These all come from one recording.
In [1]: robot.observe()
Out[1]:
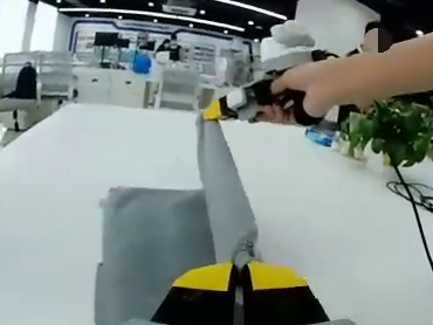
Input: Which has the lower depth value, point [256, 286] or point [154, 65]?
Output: point [256, 286]
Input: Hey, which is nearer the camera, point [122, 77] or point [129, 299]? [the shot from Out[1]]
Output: point [129, 299]
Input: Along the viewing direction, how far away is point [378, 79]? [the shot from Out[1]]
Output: 0.193 metres
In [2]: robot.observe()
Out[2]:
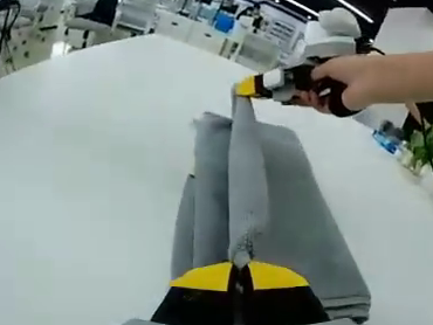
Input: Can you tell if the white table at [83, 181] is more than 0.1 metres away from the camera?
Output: yes
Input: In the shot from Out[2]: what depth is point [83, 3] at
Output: 2.020 metres
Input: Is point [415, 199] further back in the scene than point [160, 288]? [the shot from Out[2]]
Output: yes
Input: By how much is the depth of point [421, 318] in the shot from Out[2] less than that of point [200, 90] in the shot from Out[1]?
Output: 2.659 metres
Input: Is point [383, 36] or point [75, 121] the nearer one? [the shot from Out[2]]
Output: point [75, 121]
